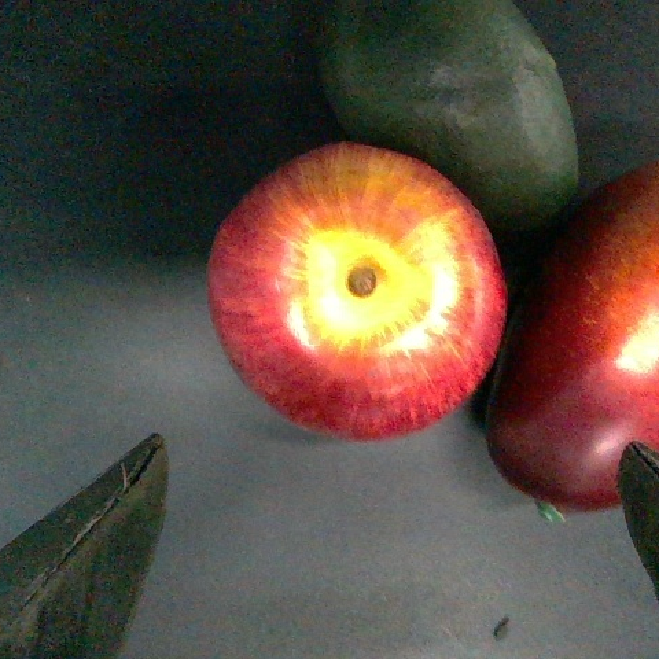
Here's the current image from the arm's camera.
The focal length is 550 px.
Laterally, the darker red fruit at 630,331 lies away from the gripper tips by 0.07 m to the right.
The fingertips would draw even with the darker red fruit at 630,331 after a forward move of 0.05 m.
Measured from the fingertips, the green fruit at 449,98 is 0.09 m away.
